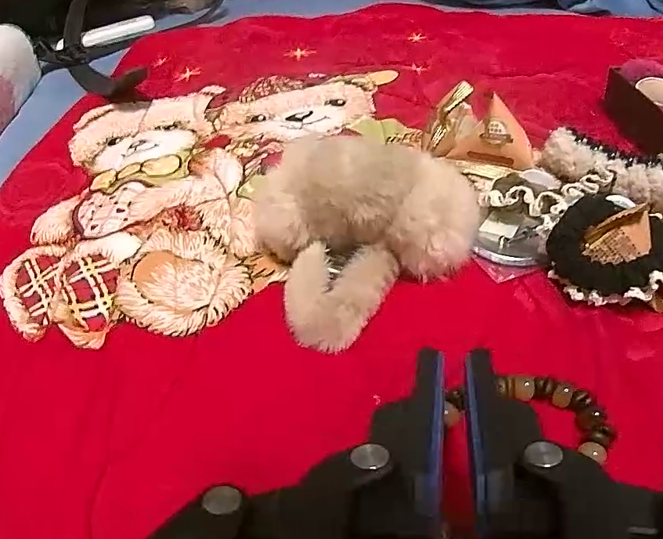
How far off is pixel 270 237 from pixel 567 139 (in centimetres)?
19.7

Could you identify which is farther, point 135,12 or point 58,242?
point 135,12

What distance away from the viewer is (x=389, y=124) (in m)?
0.350

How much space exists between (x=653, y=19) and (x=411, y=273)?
684 mm

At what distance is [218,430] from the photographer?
6.72 inches

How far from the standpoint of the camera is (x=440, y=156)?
30.4cm

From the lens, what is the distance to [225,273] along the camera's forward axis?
231 mm

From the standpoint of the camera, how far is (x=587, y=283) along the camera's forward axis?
0.191 meters

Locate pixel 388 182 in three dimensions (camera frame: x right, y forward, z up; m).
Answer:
(0.023, 0.196, 0.036)

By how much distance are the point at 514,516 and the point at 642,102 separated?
350 mm

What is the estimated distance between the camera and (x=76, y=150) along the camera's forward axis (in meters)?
0.346

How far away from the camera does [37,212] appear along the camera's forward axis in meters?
0.287

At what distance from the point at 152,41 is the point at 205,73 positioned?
183mm

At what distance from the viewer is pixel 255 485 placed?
154mm

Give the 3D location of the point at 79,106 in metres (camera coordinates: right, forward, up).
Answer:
(-0.260, 0.411, 0.149)

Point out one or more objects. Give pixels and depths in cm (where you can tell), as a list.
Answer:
- brown bead bracelet [546,407]
- red blanket [135,403]: 18.0 cm

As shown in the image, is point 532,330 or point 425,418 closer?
point 425,418

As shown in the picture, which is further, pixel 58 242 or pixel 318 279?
pixel 58 242
